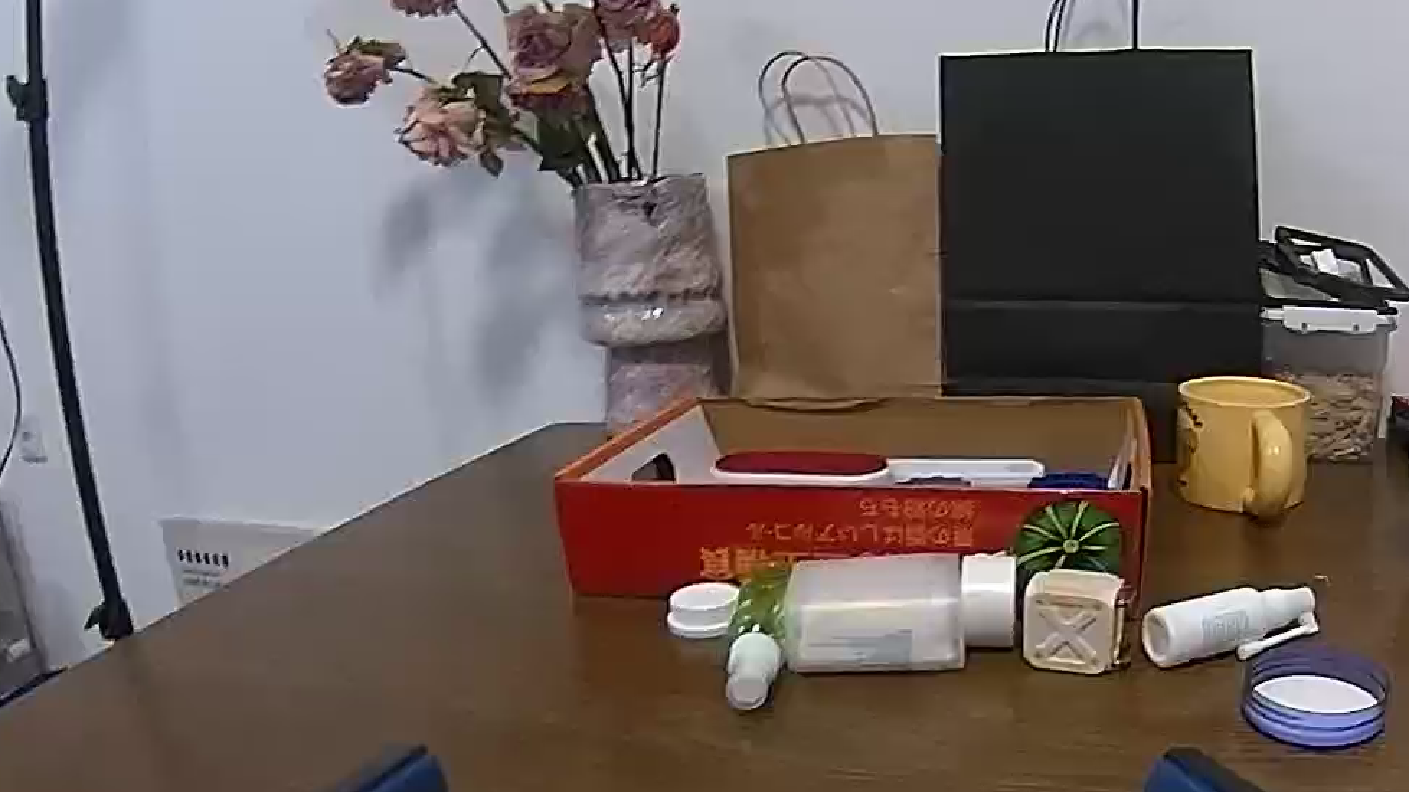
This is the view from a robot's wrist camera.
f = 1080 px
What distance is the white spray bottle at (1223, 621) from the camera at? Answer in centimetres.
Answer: The z-distance from the camera to the white spray bottle at (1223, 621) is 47.4 centimeters.
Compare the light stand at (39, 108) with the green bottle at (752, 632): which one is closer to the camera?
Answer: When the light stand at (39, 108) and the green bottle at (752, 632) are compared by distance to the camera, the closer is the green bottle.
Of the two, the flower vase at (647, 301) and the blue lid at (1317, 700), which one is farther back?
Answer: Checking the flower vase at (647, 301) against the blue lid at (1317, 700), the farther from the camera turns out to be the flower vase.
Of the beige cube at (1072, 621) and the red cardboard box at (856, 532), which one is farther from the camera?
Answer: Measured from the camera, the farther of the red cardboard box at (856, 532) and the beige cube at (1072, 621) is the red cardboard box.
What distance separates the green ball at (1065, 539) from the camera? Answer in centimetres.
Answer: Looking through the camera, the green ball at (1065, 539) is about 52.4 centimeters away.
